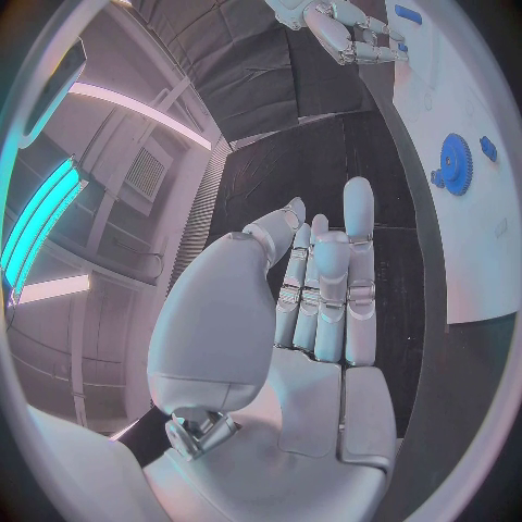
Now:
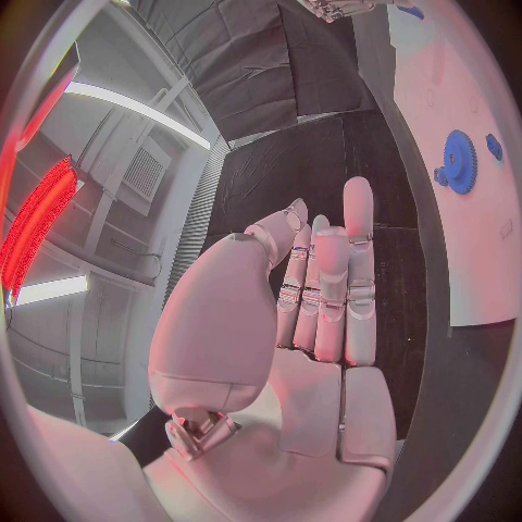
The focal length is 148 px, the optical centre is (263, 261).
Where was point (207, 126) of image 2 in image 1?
[208, 127]
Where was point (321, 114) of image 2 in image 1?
[322, 115]
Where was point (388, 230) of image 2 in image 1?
[388, 230]
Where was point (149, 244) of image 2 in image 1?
[151, 243]
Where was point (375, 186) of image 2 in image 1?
[375, 187]
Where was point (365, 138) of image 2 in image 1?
[366, 139]
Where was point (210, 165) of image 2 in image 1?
[212, 165]
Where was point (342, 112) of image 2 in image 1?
[342, 113]
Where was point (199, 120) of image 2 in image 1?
[201, 120]
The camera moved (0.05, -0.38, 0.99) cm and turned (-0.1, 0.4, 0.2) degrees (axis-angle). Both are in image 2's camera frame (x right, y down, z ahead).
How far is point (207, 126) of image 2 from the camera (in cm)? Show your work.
Match in image 1: (208, 127)
Lens distortion: too large to triangulate
Depth ≈ 211.7 cm
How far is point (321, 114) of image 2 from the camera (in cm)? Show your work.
Match in image 1: (322, 115)
Lens distortion: too large to triangulate
Depth ≈ 96.0 cm
